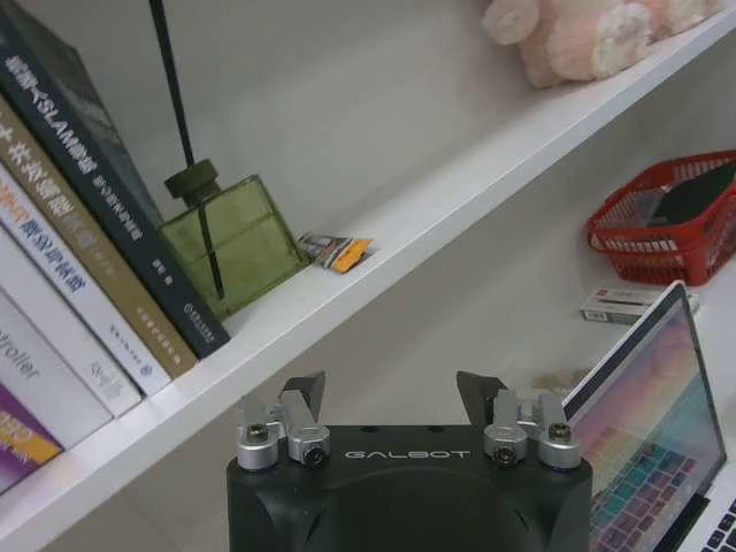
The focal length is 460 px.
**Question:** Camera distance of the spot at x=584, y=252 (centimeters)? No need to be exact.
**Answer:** ~76 cm.

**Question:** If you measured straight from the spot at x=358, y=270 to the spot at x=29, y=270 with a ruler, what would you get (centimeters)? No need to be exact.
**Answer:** ~19 cm.

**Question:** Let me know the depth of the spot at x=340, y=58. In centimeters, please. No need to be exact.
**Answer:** ~53 cm.

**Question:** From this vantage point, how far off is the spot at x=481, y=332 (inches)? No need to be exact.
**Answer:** ~26 in.

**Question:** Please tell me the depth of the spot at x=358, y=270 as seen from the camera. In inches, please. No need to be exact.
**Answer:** ~12 in.

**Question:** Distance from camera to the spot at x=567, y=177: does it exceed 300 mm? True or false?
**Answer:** True.

